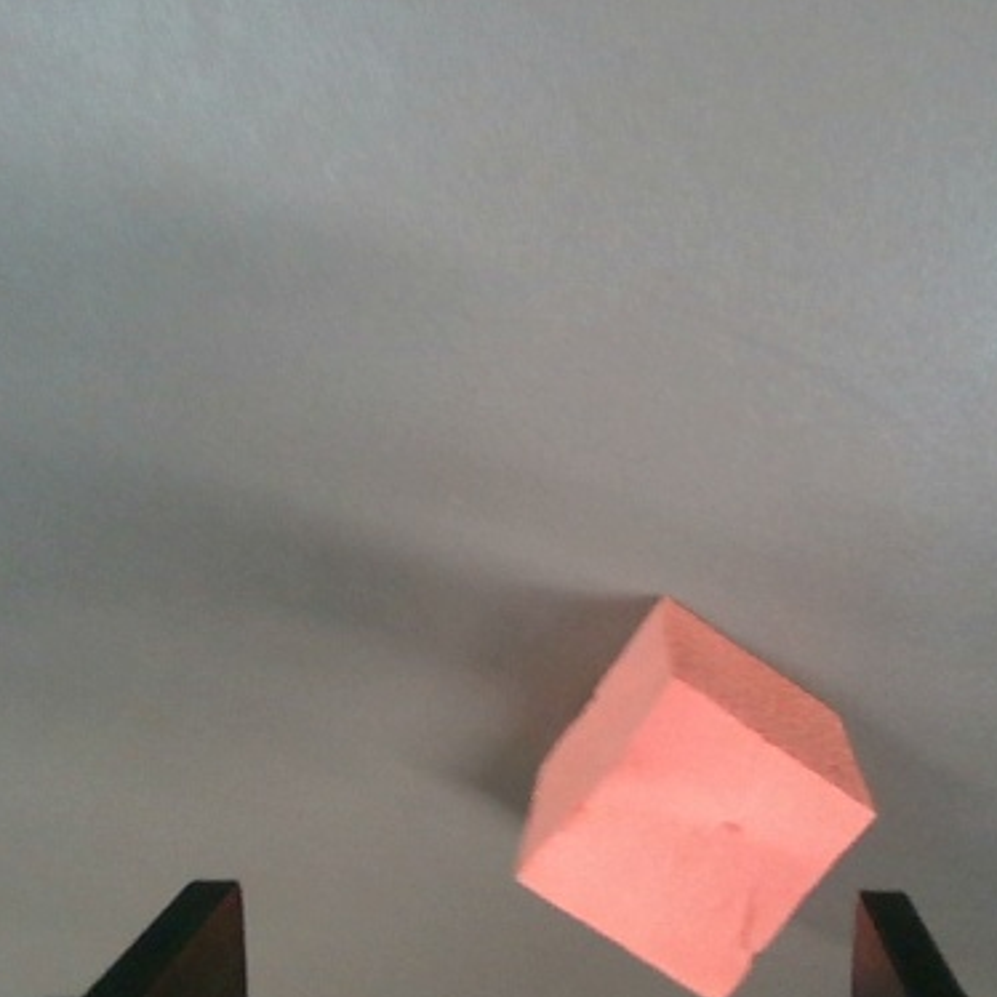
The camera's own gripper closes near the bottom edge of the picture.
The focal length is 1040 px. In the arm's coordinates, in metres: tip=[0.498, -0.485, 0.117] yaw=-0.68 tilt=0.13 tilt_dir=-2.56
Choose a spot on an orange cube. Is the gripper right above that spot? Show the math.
Orange cube: at (694, 801)
Where the gripper would land: (585, 752)
Offset right in the picture ≈ 0.025 m
Offset up in the picture ≈ -0.007 m
Picture right, in the arm's axes = (cos(yaw), sin(yaw)) = (cos(-0.68), sin(-0.68)) = (0.778, -0.629)
Picture up, in the arm's axes = (-sin(yaw), cos(yaw)) = (0.629, 0.778)
Move = offset right · picture right + offset up · picture up = 0.025 · (0.778, -0.629) + (-0.007) · (0.629, 0.778) = (0.015, -0.021) m
New position = tip + move = (0.498, -0.485) + (0.015, -0.021) = (0.513, -0.506) m
Distance to move = √(0.015² + (-0.021)²) = 0.026 m
Lined up (within 0.02 m)? 0.026 ≥ 0.02, so no
